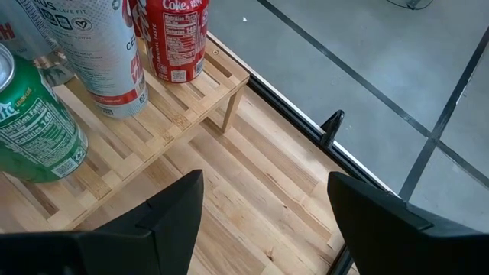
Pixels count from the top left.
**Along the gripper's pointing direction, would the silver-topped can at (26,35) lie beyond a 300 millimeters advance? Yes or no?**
no

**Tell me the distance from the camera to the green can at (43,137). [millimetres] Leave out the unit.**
179

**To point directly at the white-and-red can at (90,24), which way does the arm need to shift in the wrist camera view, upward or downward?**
up

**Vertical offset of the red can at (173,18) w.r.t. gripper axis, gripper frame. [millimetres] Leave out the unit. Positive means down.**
-78

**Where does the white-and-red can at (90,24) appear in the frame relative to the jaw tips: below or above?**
above

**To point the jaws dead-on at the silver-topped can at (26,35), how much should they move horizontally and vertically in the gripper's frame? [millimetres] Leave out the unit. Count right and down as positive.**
(-201, -64)

